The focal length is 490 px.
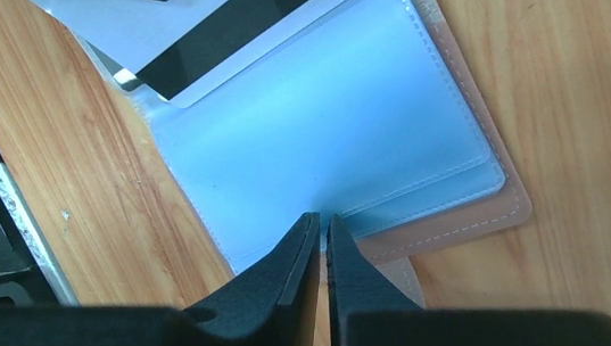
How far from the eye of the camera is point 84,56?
6.81 inches

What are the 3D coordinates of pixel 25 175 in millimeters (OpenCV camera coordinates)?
(-114, 1, 208)

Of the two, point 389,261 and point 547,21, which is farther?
point 389,261

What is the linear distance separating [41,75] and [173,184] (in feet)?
0.207

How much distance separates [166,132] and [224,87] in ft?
0.099

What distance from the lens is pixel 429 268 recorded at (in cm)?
15.2

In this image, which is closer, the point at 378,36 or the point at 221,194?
the point at 378,36

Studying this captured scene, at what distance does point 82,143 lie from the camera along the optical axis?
0.189 metres

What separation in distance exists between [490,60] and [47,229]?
190mm

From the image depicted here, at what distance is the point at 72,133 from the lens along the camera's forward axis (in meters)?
0.189

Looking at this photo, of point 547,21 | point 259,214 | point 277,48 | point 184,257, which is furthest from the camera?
point 184,257

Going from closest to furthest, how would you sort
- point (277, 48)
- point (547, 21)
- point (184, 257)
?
point (547, 21) → point (277, 48) → point (184, 257)

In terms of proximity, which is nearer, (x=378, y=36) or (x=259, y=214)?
(x=378, y=36)

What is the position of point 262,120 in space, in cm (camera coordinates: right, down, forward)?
(-1.3, -1.6, 14.8)

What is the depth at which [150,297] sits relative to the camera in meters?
0.207

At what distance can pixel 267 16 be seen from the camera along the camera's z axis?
13.1 cm

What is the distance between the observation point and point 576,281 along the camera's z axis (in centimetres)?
13.5

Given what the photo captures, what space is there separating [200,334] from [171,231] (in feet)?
0.507

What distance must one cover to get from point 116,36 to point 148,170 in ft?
0.189

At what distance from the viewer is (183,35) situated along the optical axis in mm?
137

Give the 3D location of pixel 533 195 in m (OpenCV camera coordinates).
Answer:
(0.063, 0.006, 0.131)

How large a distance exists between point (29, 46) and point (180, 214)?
0.081m

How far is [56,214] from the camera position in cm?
21.0
